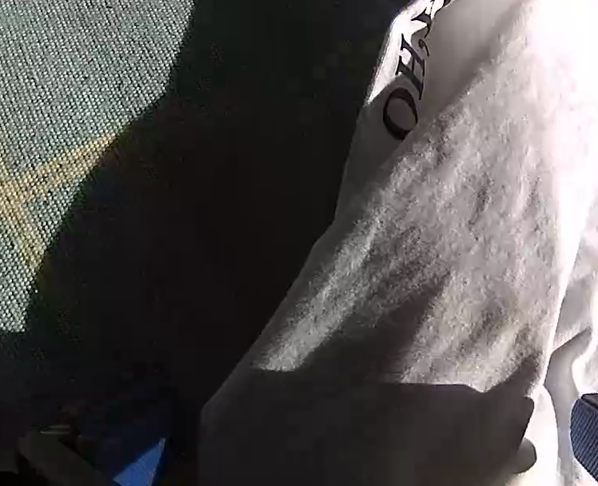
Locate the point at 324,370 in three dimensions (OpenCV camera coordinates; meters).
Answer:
(0.006, 0.029, 0.135)

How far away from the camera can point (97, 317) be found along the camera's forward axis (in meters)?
0.151

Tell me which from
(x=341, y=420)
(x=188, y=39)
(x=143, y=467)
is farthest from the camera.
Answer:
(x=188, y=39)

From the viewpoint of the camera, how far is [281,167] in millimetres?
179

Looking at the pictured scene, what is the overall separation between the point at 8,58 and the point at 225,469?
126 millimetres

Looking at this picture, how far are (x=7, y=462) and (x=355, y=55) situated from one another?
6.48 inches

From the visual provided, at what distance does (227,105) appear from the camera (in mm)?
176

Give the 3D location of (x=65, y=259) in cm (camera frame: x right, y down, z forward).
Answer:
(-6.2, 0.4, 15.0)

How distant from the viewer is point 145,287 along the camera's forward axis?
0.517 ft

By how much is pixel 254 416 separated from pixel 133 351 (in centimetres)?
4.1

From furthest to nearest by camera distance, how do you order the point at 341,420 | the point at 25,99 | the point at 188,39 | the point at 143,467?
the point at 188,39, the point at 25,99, the point at 341,420, the point at 143,467

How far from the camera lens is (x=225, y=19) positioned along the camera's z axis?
181mm

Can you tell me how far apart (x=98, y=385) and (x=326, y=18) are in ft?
0.455

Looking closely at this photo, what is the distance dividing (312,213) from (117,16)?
0.086m

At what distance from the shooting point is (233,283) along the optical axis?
0.167m

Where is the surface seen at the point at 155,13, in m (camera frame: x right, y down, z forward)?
(-0.046, -0.071, 0.172)

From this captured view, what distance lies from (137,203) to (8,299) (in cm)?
4.4

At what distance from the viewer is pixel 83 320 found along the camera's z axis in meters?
0.149

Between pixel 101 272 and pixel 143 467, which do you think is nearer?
pixel 143 467

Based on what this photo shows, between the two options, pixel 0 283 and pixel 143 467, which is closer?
pixel 143 467

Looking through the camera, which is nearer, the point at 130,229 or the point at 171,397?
the point at 171,397

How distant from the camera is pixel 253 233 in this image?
0.172 m

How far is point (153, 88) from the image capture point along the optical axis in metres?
0.168
